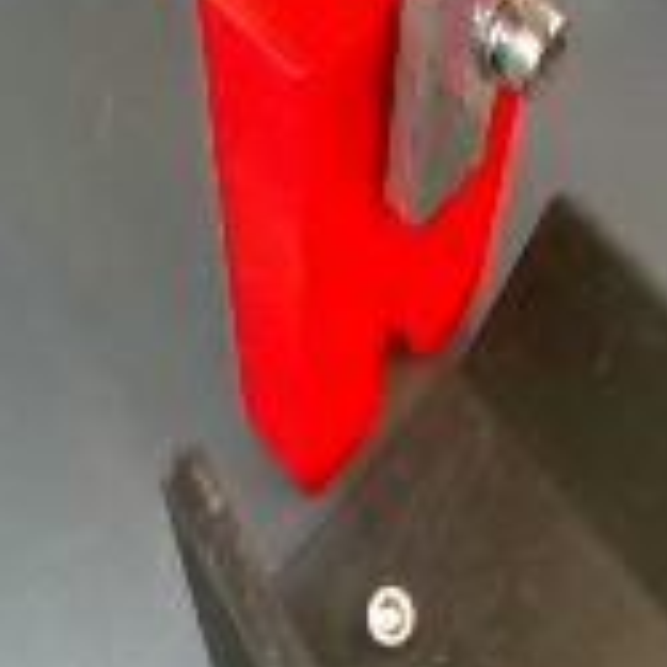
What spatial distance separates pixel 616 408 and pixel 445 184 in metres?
0.06

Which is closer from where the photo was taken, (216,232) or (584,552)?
(584,552)

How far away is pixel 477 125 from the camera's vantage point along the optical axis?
0.480ft

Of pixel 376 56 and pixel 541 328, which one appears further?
pixel 541 328

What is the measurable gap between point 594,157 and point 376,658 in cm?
12.8

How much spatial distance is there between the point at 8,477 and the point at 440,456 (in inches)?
4.01

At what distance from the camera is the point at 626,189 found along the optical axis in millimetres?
236

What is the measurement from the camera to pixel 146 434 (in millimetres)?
203

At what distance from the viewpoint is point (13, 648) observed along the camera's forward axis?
7.18 inches

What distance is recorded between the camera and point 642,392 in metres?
0.18

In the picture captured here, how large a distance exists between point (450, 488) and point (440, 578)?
1.6 centimetres

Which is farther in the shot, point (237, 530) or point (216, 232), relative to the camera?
point (216, 232)

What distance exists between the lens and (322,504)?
0.647ft

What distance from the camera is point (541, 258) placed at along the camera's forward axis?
18.9 centimetres

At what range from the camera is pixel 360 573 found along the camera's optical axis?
0.18 m

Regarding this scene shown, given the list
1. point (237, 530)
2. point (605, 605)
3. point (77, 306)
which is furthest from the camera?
point (77, 306)

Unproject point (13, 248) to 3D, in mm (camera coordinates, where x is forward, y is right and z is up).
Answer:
(223, -87, 17)

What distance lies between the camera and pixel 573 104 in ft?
0.81

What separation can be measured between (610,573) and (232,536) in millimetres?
100

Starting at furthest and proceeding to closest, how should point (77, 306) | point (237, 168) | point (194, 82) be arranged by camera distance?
1. point (194, 82)
2. point (77, 306)
3. point (237, 168)

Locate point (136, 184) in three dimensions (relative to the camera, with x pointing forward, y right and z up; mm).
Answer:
(232, -55, 32)

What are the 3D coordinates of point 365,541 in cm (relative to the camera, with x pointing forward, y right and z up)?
(18.7, 0.7, -3.4)

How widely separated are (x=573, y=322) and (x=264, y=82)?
0.306ft
